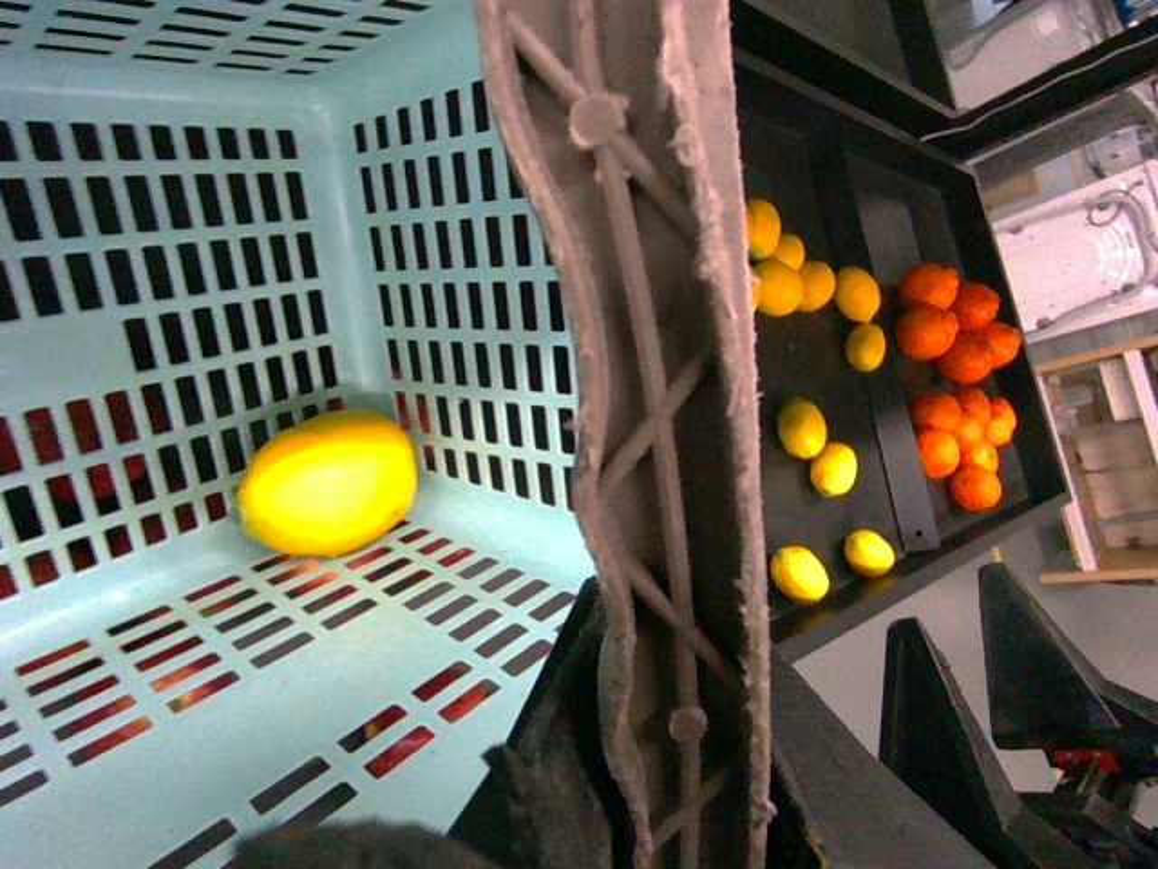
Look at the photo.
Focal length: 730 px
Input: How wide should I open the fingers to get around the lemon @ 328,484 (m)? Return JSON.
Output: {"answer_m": 0.078}
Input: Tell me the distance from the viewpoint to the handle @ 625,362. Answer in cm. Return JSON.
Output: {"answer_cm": 6.8}
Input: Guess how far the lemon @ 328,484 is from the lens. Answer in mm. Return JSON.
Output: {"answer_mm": 301}
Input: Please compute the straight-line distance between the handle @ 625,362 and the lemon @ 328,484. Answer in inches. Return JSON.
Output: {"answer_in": 10.1}
